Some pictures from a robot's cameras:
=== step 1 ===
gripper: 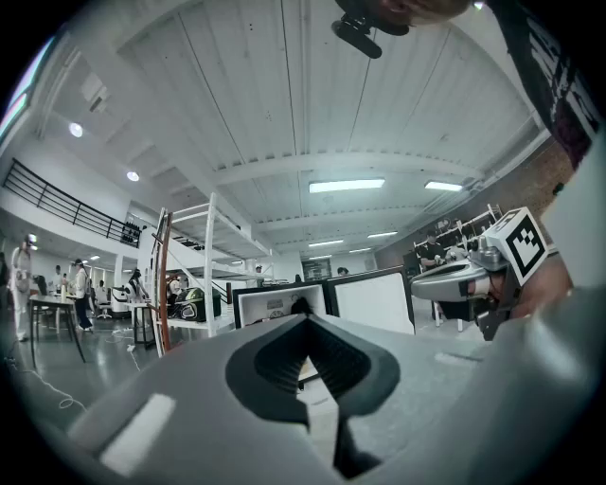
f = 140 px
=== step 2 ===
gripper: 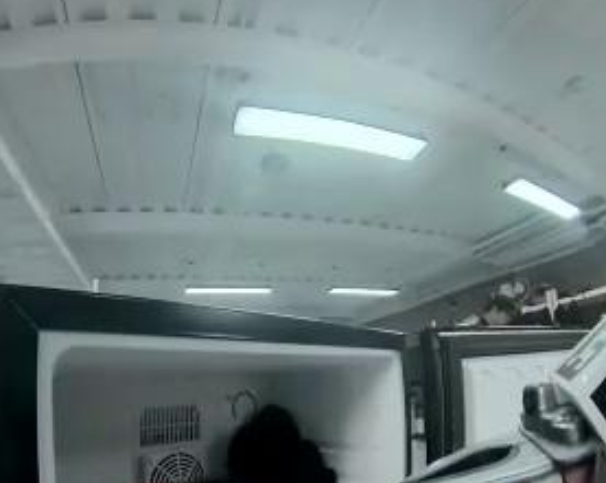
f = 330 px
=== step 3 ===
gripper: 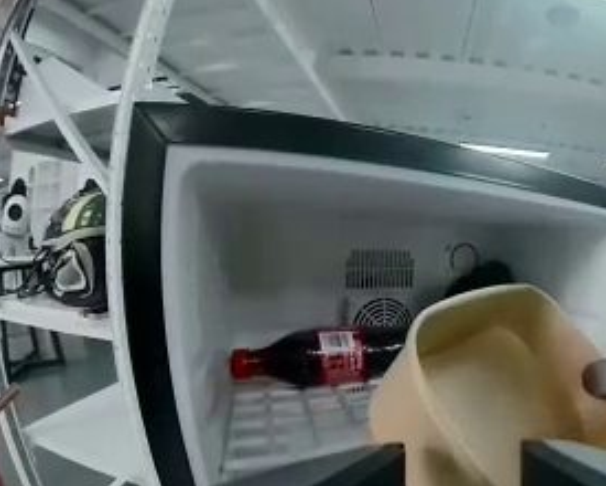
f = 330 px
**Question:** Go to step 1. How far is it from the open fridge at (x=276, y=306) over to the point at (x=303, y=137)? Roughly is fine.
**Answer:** 1.8 m

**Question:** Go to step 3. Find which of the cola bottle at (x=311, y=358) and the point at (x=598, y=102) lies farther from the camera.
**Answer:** the point at (x=598, y=102)

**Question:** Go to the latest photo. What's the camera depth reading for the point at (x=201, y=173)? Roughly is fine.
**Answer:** 0.2 m

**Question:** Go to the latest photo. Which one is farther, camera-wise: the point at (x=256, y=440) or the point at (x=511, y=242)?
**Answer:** the point at (x=511, y=242)

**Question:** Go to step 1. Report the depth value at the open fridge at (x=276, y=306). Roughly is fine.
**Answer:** 0.7 m

